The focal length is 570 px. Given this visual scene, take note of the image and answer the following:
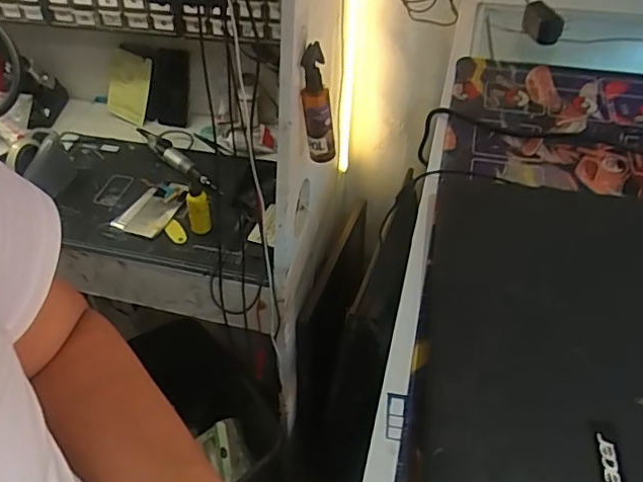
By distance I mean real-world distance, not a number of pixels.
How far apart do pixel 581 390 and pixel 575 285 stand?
95 mm

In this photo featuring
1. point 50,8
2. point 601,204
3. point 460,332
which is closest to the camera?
point 460,332

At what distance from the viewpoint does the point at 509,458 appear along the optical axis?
15.55 inches

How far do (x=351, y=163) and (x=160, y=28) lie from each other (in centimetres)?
49.8

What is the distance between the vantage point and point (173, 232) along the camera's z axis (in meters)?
0.988

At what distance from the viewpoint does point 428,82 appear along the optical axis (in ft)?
3.949

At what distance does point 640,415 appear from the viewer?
42.2 centimetres

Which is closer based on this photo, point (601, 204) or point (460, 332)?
point (460, 332)

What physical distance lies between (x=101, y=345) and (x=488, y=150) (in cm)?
49.6

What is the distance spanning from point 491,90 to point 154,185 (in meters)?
0.627

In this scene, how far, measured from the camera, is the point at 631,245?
20.39 inches

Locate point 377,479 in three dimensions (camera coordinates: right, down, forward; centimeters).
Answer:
(3.9, 16.9, 40.3)

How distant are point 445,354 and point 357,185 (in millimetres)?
872

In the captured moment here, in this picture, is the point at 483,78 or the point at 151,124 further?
the point at 151,124

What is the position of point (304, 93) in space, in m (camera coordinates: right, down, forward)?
(-0.025, -0.197, 0.764)

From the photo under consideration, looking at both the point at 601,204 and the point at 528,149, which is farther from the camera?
the point at 528,149

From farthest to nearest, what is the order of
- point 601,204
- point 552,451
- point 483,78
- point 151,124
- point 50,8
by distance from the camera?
point 151,124, point 50,8, point 483,78, point 601,204, point 552,451

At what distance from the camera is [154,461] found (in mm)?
320

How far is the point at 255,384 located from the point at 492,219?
66.2cm

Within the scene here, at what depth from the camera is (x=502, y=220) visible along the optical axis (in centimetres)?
56.4

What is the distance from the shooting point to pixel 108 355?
0.368 metres

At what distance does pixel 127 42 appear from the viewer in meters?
1.211

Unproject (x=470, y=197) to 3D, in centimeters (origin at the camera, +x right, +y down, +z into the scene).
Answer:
(15.2, -4.4, 60.6)
